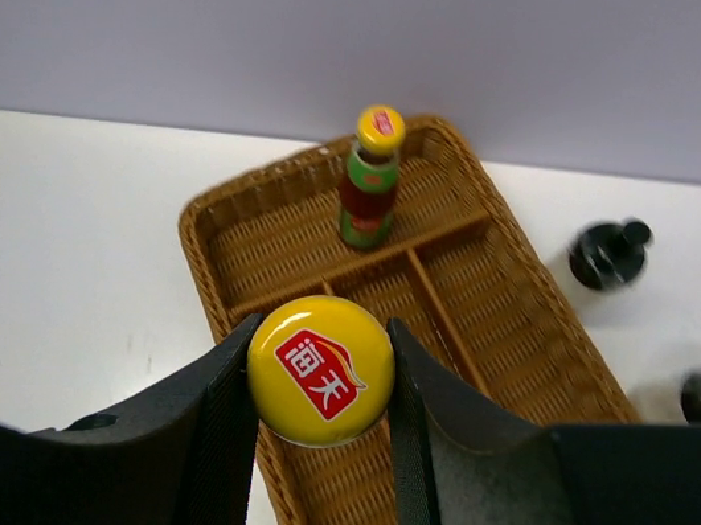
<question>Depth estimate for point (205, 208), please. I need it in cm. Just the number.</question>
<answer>48.7</answer>
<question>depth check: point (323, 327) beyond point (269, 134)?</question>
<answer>no</answer>
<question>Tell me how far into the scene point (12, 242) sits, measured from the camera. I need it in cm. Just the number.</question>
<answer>52.7</answer>
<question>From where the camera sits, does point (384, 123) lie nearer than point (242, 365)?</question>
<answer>no</answer>
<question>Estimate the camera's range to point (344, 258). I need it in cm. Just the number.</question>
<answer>52.6</answer>
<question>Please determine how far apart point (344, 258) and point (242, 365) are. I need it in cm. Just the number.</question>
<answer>41.4</answer>
